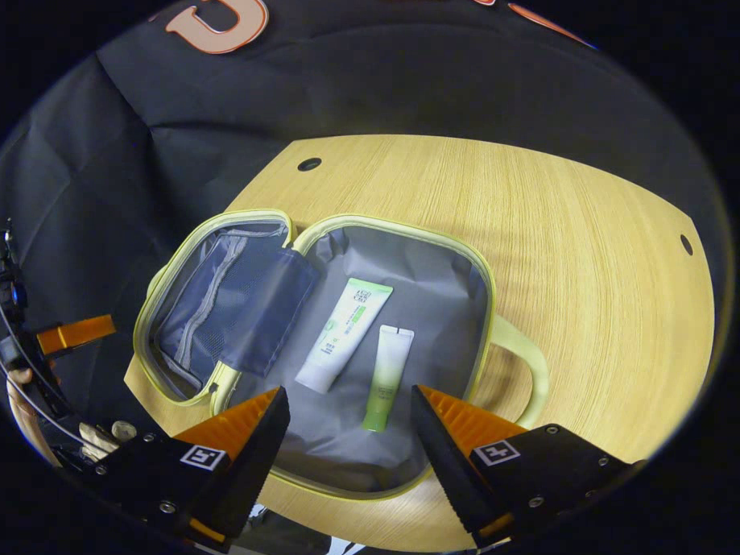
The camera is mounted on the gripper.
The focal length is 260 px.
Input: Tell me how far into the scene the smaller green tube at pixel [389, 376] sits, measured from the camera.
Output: About 22.7cm.
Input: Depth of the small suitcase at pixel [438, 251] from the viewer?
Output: I'd say 24.8cm.
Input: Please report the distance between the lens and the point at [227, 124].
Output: The camera is 47.1cm from the point at [227, 124].
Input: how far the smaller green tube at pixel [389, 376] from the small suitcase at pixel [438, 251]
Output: Around 14.3cm.
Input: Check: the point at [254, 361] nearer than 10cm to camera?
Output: no
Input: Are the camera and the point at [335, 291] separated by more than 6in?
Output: yes
